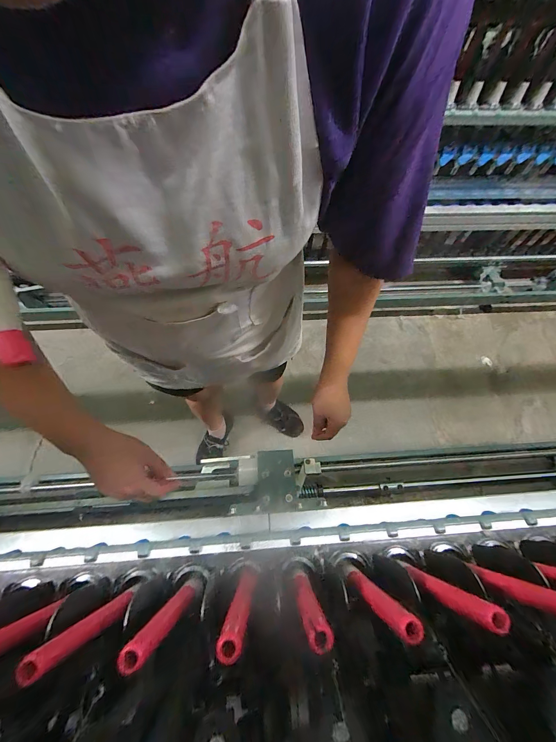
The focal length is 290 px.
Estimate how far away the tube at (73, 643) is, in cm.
26.2
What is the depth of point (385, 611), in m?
0.264
